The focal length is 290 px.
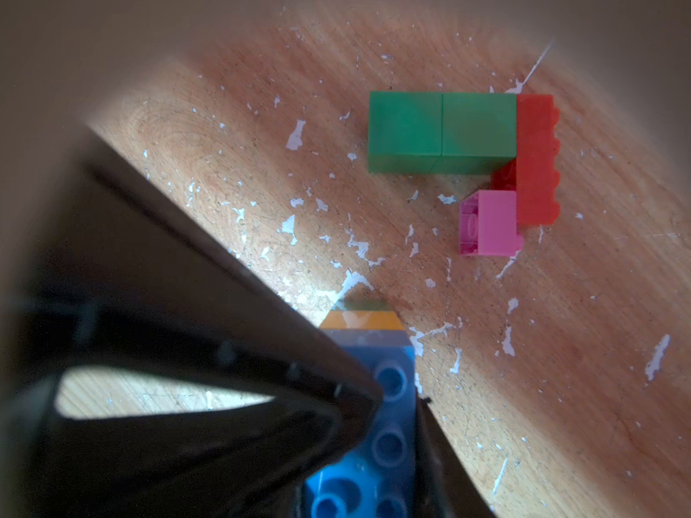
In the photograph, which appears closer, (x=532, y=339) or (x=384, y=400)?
(x=384, y=400)

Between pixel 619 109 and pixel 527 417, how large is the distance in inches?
7.22

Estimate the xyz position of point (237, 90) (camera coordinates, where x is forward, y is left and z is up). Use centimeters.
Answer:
(18.6, 6.8, 10.0)

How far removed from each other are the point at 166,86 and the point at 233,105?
0.150 feet

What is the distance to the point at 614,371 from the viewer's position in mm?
163

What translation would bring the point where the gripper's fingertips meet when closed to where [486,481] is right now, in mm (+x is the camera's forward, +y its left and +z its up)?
(71, -76, -72)

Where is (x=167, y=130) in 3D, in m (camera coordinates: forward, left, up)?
(0.189, 0.112, 0.076)

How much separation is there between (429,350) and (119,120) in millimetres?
235

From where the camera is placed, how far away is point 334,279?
0.178m

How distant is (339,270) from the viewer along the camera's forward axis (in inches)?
7.00

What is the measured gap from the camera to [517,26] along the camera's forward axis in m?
0.174

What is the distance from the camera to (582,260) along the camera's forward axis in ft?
0.546

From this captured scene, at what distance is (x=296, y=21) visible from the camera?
18.5 centimetres

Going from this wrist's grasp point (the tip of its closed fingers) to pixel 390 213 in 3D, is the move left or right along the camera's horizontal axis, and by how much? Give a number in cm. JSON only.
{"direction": "right", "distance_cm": 2.1}

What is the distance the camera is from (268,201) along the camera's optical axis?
0.182 m

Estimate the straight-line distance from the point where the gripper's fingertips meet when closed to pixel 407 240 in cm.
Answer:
10.4

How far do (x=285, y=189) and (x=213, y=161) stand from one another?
48 millimetres

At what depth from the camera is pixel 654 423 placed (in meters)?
0.160

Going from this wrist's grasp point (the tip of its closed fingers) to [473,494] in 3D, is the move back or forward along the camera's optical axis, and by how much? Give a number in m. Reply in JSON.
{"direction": "back", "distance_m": 0.035}

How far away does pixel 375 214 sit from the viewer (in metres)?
0.177

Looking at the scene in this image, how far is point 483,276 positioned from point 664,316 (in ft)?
0.355

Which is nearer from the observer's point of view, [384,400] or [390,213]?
[384,400]

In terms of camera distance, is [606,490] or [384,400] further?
[606,490]

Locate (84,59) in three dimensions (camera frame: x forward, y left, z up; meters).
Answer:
(0.195, 0.167, 0.120)

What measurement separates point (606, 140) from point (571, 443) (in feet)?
0.560
